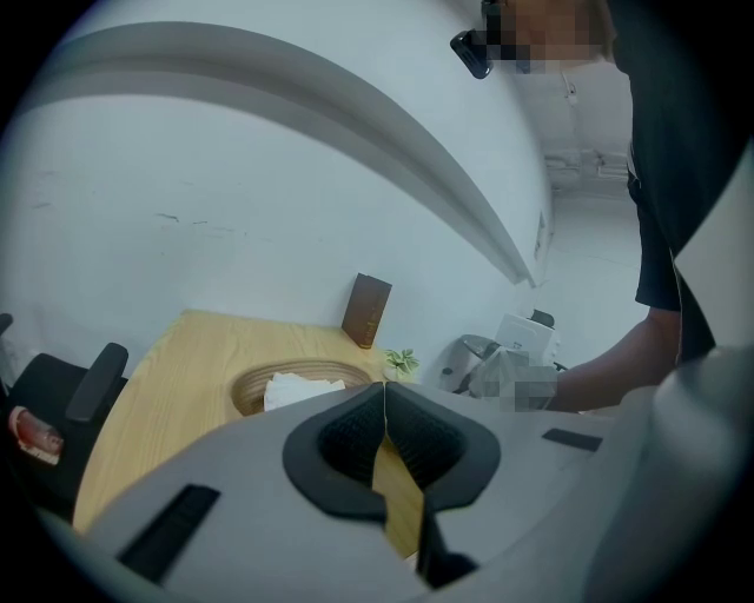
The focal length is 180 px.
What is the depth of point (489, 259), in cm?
124.7
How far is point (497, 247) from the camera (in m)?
1.277
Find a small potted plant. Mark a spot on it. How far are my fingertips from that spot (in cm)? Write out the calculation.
Where the fingertips would meet: pixel (392, 381), depth ~ 11.0 cm
Small potted plant: pixel (402, 363), depth ~ 41.9 cm
Ahead = object depth - fingertip depth = 41.9 - 11.0 = 30.9 cm
Right of the fingertips ~ 4.7 cm
Down from the fingertips ~ 10.3 cm
Straight-line distance = sqrt(ahead**2 + right**2 + down**2) = sqrt(30.9**2 + 4.7**2 + 10.3**2) = 32.9 cm
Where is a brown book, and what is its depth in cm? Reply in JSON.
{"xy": [370, 292], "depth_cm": 56.8}
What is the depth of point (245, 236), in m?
0.409
